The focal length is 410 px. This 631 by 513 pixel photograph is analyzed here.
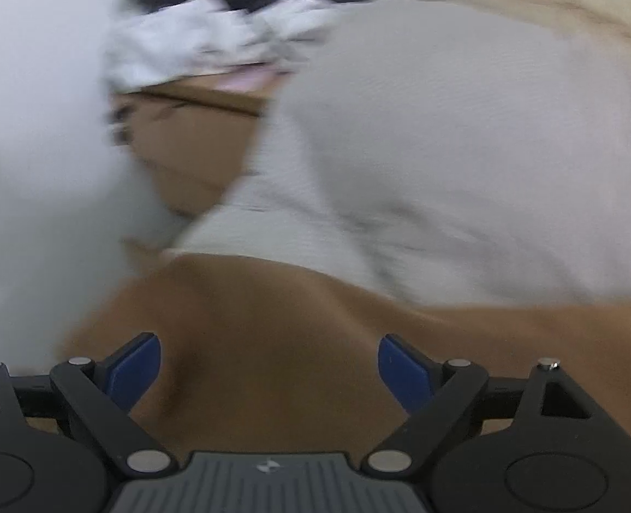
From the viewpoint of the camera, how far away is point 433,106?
1.083 ft

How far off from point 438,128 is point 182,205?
612mm

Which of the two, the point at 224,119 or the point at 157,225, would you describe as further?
the point at 157,225

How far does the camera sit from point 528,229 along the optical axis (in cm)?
29.1

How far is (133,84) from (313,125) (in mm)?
382

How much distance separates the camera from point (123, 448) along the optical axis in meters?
0.060

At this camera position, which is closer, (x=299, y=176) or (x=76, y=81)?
(x=299, y=176)

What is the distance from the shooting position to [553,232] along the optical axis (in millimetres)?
286

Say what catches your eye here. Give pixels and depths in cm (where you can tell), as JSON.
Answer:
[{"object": "cardboard box", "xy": [184, 148], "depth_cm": 62.9}, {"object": "brown garment", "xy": [299, 339]}, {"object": "white bedspread", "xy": [463, 148], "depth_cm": 31.6}]

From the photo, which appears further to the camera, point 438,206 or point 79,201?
point 79,201

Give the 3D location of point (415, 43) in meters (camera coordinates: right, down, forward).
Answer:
(0.107, -0.215, 0.368)

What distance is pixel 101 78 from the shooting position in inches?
24.76

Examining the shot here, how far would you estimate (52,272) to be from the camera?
27.30 inches

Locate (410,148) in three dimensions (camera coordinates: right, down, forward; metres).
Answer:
(0.081, -0.090, 0.329)

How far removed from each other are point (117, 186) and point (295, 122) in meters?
0.540

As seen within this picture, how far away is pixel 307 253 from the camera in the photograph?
1.018 ft

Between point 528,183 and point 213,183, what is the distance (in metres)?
0.502

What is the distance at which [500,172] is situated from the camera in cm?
30.5
